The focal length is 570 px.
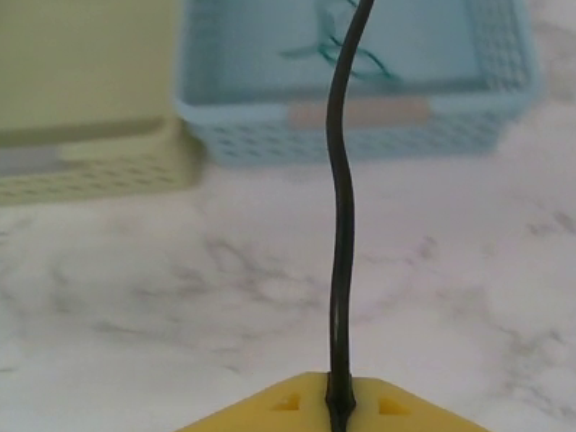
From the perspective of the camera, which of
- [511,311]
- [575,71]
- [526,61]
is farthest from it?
[575,71]

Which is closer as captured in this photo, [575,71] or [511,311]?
[511,311]

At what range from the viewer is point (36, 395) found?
35.5 centimetres

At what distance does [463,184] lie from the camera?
376 millimetres

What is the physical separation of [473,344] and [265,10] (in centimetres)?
29.5

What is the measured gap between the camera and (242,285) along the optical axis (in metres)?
0.37

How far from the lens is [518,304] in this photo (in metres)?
0.34

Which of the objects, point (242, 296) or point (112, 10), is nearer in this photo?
point (242, 296)

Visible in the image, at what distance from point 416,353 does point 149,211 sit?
197mm

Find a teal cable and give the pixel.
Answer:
(337, 41)

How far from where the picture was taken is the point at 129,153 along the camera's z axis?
32.0 centimetres

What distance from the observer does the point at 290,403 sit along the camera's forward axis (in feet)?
0.27

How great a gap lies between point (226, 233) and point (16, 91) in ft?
0.67

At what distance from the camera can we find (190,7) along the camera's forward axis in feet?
1.18

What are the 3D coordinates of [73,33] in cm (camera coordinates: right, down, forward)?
(-17.0, -14.5, 46.0)

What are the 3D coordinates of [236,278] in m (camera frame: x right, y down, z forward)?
(-0.032, 0.039, 0.369)

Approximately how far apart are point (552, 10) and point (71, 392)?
433 millimetres

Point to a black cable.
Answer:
[336, 127]

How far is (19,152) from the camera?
32.3 cm
